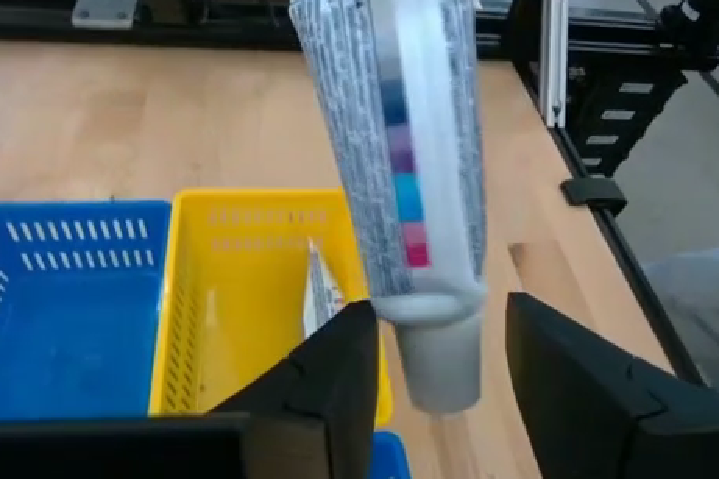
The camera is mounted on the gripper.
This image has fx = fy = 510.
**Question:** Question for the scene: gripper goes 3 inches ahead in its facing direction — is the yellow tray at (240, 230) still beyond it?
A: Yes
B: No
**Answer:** A

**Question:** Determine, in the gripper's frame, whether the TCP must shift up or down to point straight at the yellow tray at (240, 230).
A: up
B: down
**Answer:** B

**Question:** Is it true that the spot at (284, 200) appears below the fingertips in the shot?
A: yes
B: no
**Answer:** B

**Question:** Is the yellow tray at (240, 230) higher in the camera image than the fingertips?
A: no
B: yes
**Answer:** B

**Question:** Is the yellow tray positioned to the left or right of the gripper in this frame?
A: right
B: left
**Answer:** B

